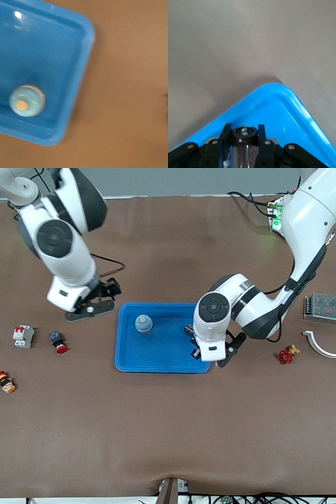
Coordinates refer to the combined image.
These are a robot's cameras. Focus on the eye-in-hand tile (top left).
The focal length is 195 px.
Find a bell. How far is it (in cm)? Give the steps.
Position in the image: (27, 101)
Edge pixels: (9, 101), (44, 101)
Apparent span = 44 - 9 = 35 px
Physical span ≈ 6.7 cm
Depth = focal length * physical span / apparent span = 195 * 6.7 / 35 = 37.3 cm
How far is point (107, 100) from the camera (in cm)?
40.7
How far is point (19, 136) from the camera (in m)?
0.40
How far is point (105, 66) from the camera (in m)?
0.39
